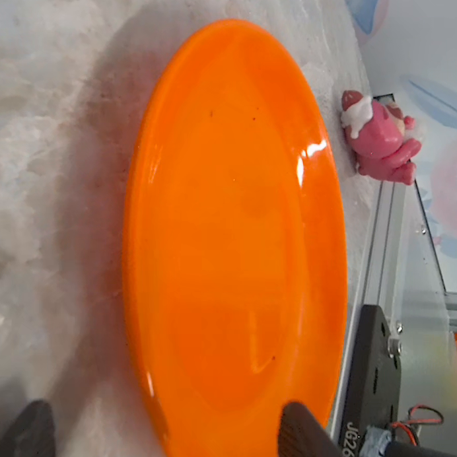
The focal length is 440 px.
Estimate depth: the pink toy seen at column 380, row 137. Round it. Roughly 28 centimeters
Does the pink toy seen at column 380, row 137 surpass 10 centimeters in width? Nope
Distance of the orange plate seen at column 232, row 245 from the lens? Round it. Roughly 16 centimeters
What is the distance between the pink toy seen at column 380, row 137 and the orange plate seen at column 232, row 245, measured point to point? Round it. Roughly 16 centimeters
